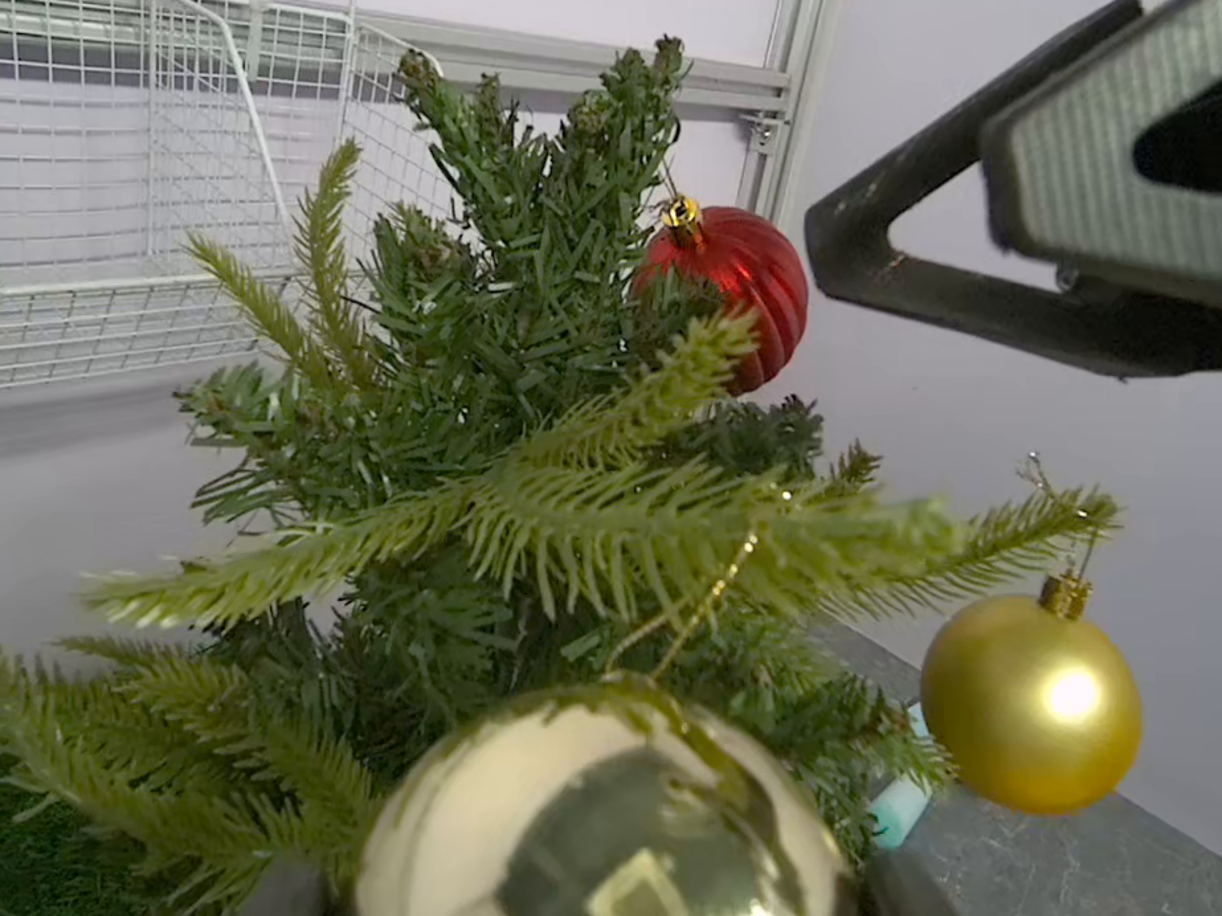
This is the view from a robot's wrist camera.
Measured horizontally, which side edge of the photo is a longer distance from the matte gold bauble at pixel (1032, 704): left or right? Return JSON. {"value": "left"}
To keep a tool well away from the matte gold bauble at pixel (1032, 704), on which side of the red bauble at pixel (714, 241) should it wait, right or left in the image? Return JSON. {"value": "left"}
Sweeping your gaze up the frame from its lower edge, which would you notice first, the matte gold bauble at pixel (1032, 704) or the red bauble at pixel (714, 241)? Return JSON. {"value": "the matte gold bauble"}
